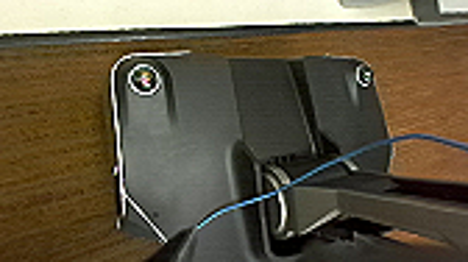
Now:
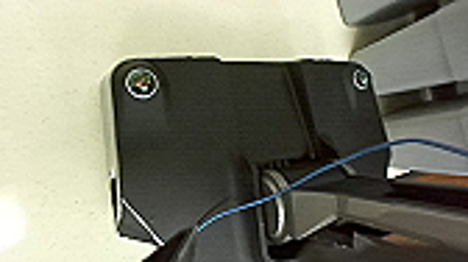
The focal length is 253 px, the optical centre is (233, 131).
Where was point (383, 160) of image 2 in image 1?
[384, 156]
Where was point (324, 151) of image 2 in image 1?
[326, 148]
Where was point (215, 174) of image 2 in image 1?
[218, 171]
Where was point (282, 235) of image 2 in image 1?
[285, 230]
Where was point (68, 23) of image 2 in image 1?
[69, 19]
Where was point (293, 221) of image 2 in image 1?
[296, 216]
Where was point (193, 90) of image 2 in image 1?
[196, 87]
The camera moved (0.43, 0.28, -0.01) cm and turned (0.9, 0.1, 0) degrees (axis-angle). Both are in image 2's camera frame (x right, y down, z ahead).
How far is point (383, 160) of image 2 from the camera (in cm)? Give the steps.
Match in image 1: (384, 156)
Lens distortion: small
Without the rotation = (384, 156) rotated by (-0.9, -0.1, 0) degrees = (384, 160)
Parallax in x = 384 - 383 = 1 px, too small to triangulate
Depth ≈ 63.1 cm
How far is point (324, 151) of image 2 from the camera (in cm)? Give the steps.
Match in image 1: (326, 148)
Lens distortion: small
Without the rotation = (326, 148) rotated by (-0.9, -0.1, 0) degrees = (326, 152)
Parallax in x = 326 - 324 = 2 px, too small to triangulate
Depth ≈ 56.1 cm
